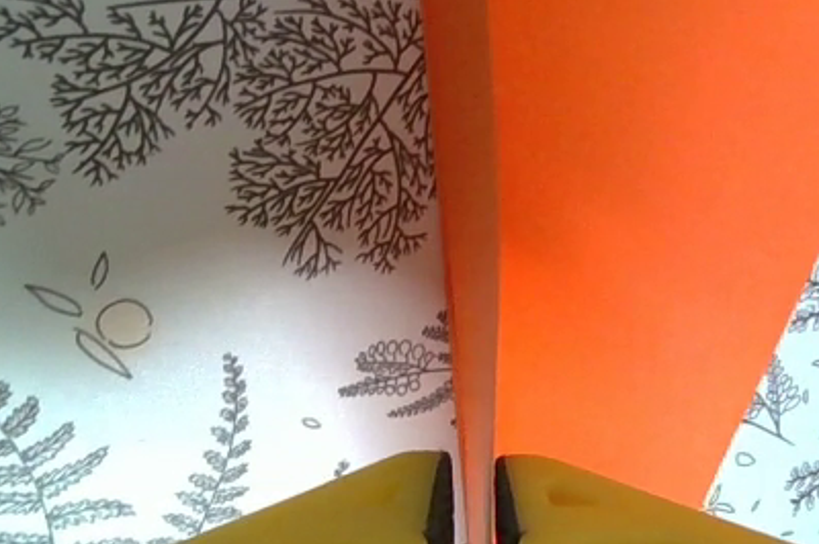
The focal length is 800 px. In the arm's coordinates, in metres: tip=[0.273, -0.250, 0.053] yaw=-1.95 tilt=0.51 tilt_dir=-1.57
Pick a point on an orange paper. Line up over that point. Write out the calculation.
Orange paper: pixel (672, 33)
Going straight down, the gripper lands at: (359, 356)
Gap right in the image: about 0.038 m
Gap up in the image: about 0.050 m
Image right, in the arm's axes = (cos(yaw), sin(yaw)) = (cos(-1.95), sin(-1.95)) = (-0.370, -0.929)
Image up, in the arm's axes = (-sin(yaw), cos(yaw)) = (0.929, -0.370)
Move = gap right * image right + gap up * image up = 0.038 * (-0.370, -0.929) + 0.050 * (0.929, -0.370) = (0.032, -0.054) m
Goal = tip + move = (0.273, -0.250) + (0.032, -0.054) = (0.305, -0.304) m
Distance to move = sqrt(0.032^2 + (-0.054)^2) = 0.063 m
Lined up already (within 0.02 m)? 0.063 >= 0.02, so no
